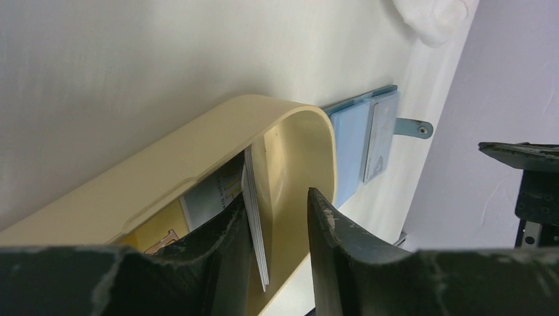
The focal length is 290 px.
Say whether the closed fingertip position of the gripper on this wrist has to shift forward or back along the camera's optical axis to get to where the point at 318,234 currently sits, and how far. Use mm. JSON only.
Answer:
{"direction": "back", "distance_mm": 50}

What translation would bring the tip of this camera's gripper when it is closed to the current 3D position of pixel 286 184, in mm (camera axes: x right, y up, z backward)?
(3, 2, -43)

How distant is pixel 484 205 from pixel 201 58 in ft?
2.242

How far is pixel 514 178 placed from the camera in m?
0.575

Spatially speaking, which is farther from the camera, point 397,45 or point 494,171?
point 494,171

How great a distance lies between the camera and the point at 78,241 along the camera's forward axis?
81 mm

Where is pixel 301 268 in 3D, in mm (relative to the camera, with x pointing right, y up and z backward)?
(17, -109, -282)

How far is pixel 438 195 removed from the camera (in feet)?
2.159

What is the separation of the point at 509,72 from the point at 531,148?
521 mm

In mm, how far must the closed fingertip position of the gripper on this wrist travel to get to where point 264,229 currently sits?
33

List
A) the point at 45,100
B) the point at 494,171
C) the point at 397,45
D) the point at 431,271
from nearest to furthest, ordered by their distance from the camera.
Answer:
the point at 431,271 < the point at 45,100 < the point at 397,45 < the point at 494,171

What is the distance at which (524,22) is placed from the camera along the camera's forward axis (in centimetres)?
56.1

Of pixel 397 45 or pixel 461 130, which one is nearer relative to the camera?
pixel 397 45

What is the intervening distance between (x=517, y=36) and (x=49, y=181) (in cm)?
76.8

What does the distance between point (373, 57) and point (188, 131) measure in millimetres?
204

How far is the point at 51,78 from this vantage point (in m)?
0.090

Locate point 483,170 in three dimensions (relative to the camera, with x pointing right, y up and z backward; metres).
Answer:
(0.428, -0.026, -0.606)

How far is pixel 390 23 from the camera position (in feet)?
0.880

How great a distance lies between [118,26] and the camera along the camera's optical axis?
0.327 feet

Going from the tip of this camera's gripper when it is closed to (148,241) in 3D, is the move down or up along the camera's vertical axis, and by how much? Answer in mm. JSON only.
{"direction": "down", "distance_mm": 18}

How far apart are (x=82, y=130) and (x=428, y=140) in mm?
594

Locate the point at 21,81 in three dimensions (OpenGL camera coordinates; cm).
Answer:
(-7.9, 2.3, -8.5)

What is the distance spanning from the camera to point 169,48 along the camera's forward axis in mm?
116

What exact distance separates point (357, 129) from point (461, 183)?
50.4 centimetres

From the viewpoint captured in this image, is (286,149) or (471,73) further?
(471,73)

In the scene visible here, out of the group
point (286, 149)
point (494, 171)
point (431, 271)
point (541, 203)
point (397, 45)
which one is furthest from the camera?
point (494, 171)

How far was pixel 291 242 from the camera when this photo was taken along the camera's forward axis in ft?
0.593
